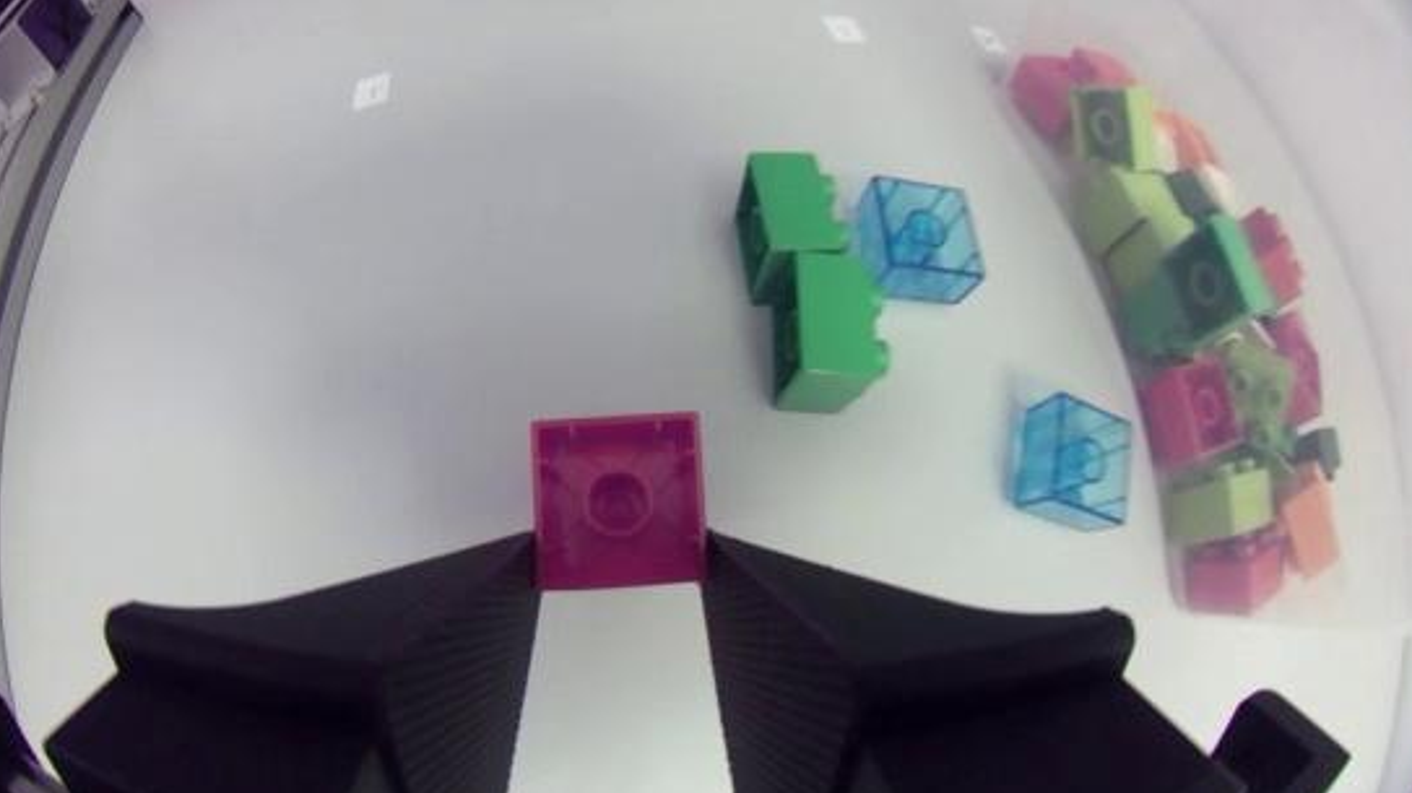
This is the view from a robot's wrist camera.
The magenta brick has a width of 3.0 centimeters.
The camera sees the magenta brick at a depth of 10.5 centimeters.
